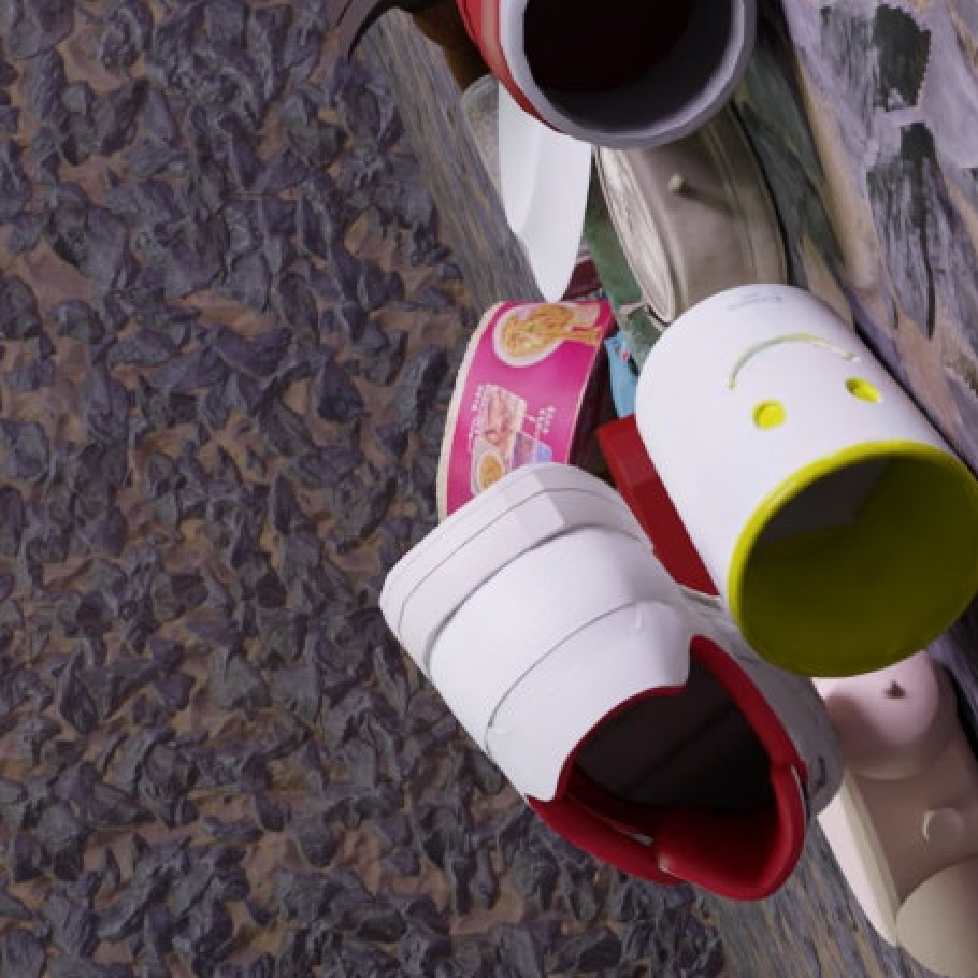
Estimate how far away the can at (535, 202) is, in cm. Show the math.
Endpoints: (481, 77), (565, 295)
True size: about 13.7 cm
Size in pixels = sqrt((565 - 481)^2 + (295 - 77)^2) = 234 px
Focal length: about 1970 px
Depth = focal length * true size / size in pixels = 1970 * 13.7 / 234 = 115.3 cm
